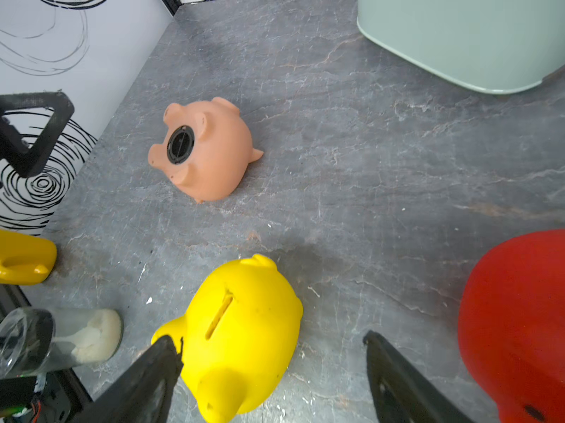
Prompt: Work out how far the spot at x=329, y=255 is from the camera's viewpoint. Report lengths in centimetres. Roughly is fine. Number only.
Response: 26

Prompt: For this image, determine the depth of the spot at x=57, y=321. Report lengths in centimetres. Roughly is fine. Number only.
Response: 26

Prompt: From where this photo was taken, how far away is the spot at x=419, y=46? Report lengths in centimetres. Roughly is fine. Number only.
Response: 27

